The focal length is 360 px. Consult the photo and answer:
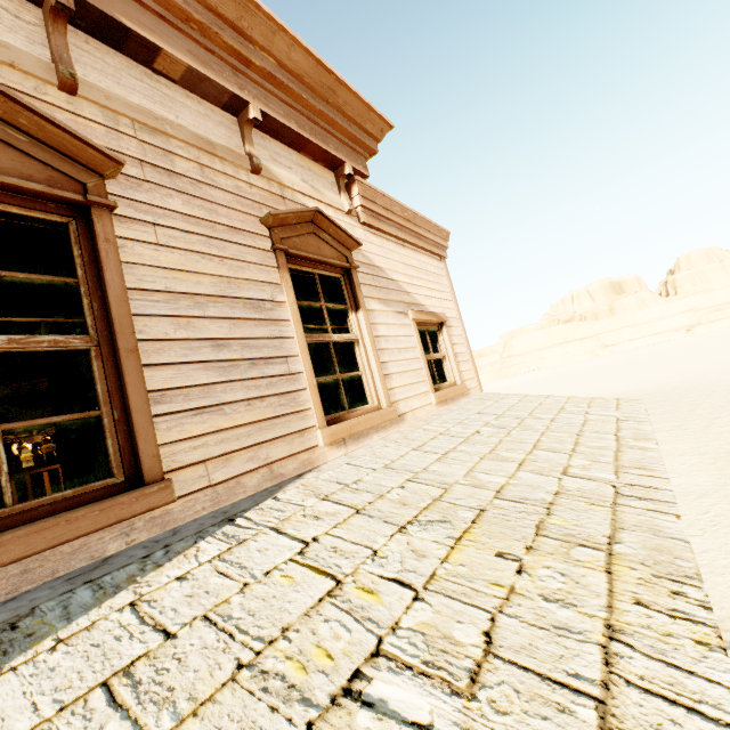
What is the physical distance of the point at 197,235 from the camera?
273cm

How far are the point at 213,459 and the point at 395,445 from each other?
179 centimetres

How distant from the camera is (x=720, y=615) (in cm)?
540

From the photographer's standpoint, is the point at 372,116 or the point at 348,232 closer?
the point at 348,232

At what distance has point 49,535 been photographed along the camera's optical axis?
5.35 ft

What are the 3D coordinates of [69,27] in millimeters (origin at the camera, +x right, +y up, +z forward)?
(-1913, 2179, 2359)

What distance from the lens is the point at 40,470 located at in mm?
7590

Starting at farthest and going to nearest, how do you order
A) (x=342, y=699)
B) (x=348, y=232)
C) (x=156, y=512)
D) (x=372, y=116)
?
(x=372, y=116), (x=348, y=232), (x=156, y=512), (x=342, y=699)

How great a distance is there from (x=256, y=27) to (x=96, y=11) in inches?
52.7

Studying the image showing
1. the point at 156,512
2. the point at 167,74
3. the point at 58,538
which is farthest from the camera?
the point at 167,74

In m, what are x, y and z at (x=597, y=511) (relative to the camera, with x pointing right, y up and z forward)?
(1.34, -0.85, 2.11)

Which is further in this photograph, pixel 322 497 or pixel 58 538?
pixel 322 497

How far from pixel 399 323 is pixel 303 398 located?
7.15 ft

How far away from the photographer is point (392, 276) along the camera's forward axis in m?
5.09

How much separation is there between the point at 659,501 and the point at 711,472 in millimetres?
11426

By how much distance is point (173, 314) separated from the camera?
242 cm

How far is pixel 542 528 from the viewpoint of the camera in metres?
1.94

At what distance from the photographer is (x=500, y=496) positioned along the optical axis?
2355 mm

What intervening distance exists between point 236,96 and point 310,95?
3.31 feet

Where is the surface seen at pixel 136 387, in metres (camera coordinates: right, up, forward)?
(-1.31, -0.13, 2.10)

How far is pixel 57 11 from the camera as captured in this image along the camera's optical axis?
221 centimetres

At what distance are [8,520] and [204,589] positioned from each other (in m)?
0.94
